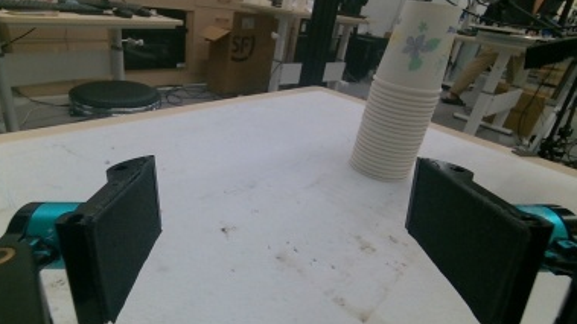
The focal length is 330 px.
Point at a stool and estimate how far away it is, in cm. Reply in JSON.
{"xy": [102, 98], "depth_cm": 113.4}
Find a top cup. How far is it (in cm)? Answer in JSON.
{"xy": [411, 66], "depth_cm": 33.0}
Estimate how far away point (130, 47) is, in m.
2.552
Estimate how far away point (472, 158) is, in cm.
50.0
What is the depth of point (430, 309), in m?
0.222
